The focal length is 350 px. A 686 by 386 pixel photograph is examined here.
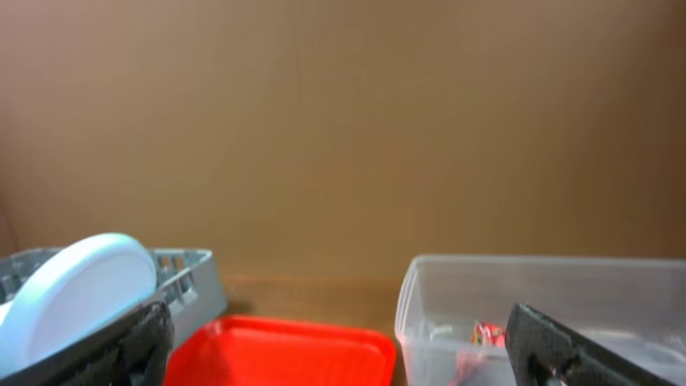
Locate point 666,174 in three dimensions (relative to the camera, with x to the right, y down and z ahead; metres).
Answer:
(0.484, -0.027, 0.511)

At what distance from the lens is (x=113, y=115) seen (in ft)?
2.327

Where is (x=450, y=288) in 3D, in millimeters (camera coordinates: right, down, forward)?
(148, 129, 463)

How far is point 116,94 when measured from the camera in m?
0.695

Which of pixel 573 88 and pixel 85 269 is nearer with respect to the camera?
pixel 85 269

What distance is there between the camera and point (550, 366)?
0.250 feet

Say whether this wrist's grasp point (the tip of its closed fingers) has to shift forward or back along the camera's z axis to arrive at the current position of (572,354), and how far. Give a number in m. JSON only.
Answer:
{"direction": "back", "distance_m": 0.026}

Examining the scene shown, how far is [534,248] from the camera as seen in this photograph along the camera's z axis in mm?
583

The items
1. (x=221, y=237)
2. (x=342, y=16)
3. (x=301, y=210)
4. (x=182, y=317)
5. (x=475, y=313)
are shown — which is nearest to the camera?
(x=475, y=313)

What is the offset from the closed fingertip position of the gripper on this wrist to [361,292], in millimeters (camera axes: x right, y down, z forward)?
(38, 138, 506)

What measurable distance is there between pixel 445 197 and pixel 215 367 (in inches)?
17.02

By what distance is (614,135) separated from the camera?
51.4cm

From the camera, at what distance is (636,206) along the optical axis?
0.531 metres

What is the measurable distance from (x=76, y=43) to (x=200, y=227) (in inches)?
17.30

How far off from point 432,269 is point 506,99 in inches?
11.50

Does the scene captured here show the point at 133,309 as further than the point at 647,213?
No

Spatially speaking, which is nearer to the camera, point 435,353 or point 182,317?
point 435,353

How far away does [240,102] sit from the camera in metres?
0.637

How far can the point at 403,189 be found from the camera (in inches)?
24.01

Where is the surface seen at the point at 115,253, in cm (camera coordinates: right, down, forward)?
(-25.8, 7.0, 39.6)

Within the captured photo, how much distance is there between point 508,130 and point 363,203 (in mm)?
266

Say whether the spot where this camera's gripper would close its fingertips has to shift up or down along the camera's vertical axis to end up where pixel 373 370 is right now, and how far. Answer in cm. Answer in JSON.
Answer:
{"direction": "down", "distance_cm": 18.0}

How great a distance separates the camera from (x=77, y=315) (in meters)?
0.365

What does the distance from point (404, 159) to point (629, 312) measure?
35.8 centimetres

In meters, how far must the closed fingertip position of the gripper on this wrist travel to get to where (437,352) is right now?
0.249

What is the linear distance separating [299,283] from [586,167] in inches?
20.51

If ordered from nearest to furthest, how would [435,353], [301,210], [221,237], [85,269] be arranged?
[435,353] < [85,269] < [301,210] < [221,237]
